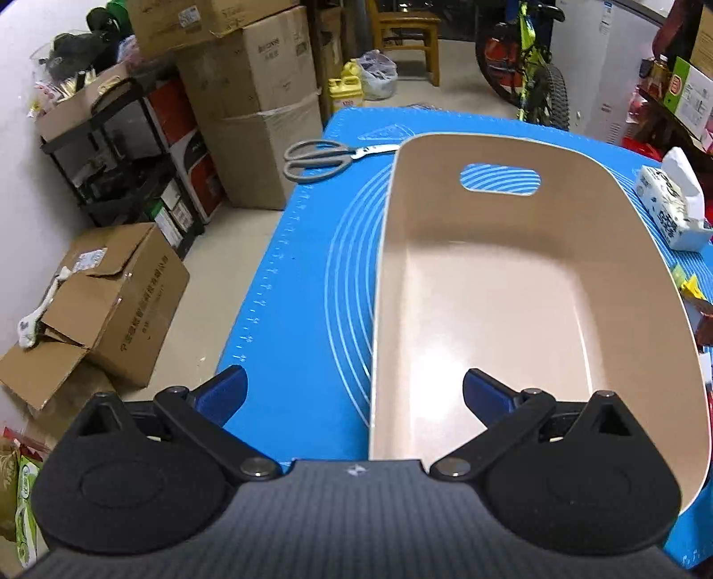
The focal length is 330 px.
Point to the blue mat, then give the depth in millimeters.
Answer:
(303, 276), 329 millimeters

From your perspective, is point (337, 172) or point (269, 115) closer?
point (337, 172)

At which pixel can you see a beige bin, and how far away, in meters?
(513, 205), 0.298 meters

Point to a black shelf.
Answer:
(120, 147)

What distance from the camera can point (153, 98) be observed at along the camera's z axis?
27.07 inches

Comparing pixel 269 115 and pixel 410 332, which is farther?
pixel 269 115

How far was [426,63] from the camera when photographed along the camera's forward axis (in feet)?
5.716

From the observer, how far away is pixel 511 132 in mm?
473

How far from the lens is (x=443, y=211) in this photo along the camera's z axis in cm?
31.5

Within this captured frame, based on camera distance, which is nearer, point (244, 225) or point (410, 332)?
point (410, 332)

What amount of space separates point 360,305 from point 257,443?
15.1 centimetres

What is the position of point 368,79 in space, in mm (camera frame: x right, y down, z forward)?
(56, -1075, 1447)

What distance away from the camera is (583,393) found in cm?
22.7

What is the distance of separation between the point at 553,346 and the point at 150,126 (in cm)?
103.1

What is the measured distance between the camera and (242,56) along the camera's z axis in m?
0.640

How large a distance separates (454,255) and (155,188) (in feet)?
2.950

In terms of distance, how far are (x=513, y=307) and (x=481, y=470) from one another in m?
0.259

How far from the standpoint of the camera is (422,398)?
9.70 inches

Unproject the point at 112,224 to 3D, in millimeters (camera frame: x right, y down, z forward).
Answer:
(-765, -208, 822)

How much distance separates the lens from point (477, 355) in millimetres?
262
